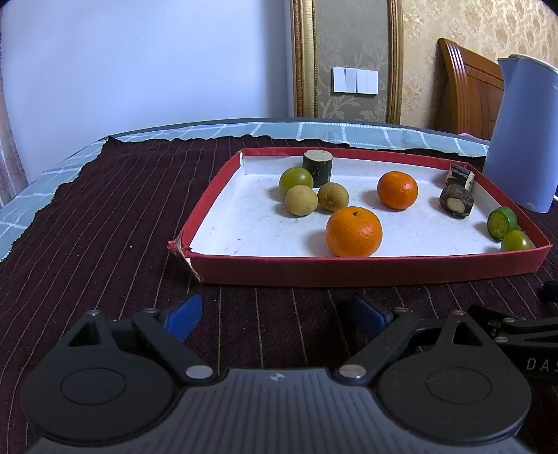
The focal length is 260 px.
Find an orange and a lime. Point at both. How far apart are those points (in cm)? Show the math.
Orange: at (353, 229), depth ≈ 17.6 cm
Lime: at (293, 177), depth ≈ 25.2 cm
Offset across the image ≈ 6.3 cm
Depth offset = 25.2 − 17.6 = 7.6 cm
Distance = √(offset across the image² + depth offset²) = √(6.3² + 7.6²) = 9.9 cm
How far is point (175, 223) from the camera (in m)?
0.25
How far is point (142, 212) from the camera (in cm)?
26.9
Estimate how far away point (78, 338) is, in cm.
6.7
